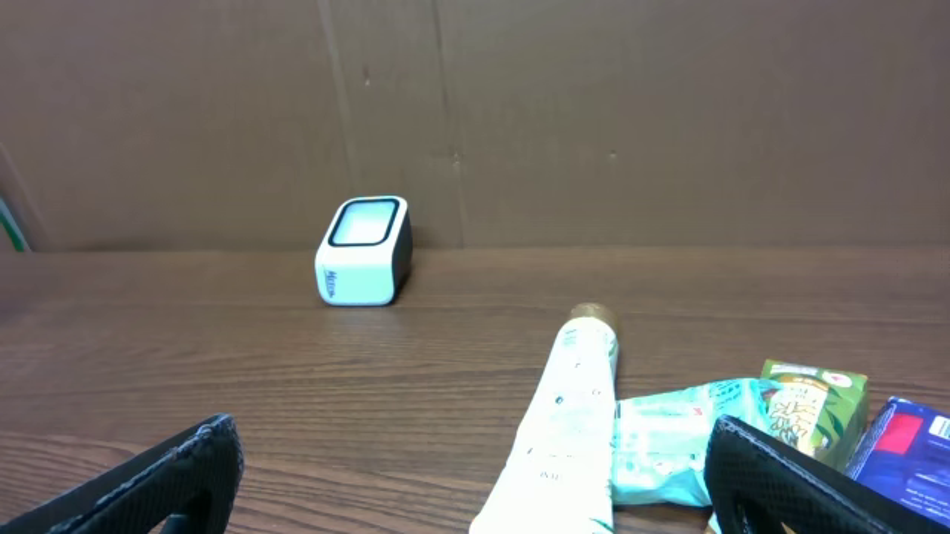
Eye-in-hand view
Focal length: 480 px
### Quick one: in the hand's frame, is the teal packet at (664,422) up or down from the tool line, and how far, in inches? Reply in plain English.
The gripper's vertical error to the teal packet at (664,422), expressed in its own frame, is 5.5 in down.

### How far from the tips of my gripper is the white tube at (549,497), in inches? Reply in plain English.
The distance from the fingertips to the white tube at (549,497) is 7.5 in.

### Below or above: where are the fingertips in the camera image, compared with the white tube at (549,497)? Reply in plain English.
In the camera image, the fingertips are above the white tube at (549,497).

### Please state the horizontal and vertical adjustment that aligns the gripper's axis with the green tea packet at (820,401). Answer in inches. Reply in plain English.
Aligning the claw with the green tea packet at (820,401) in the gripper's frame takes 7.6 in right and 4.2 in down.

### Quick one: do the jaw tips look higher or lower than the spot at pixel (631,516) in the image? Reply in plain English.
The jaw tips are higher in the image.

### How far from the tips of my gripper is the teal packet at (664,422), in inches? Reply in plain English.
The distance from the fingertips to the teal packet at (664,422) is 9.5 in.

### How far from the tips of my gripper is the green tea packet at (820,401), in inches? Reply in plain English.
The distance from the fingertips to the green tea packet at (820,401) is 10.2 in.

